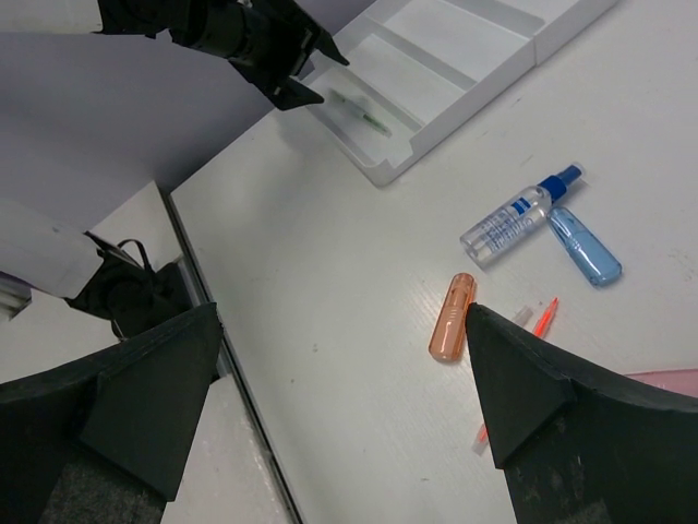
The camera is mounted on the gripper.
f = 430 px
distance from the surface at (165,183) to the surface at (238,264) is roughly 27.4 centimetres
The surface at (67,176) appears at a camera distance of 63.0 centimetres.
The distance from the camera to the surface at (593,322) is 35.1 centimetres.
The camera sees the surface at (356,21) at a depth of 63.2 centimetres.
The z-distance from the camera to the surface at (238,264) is 54.4 centimetres.
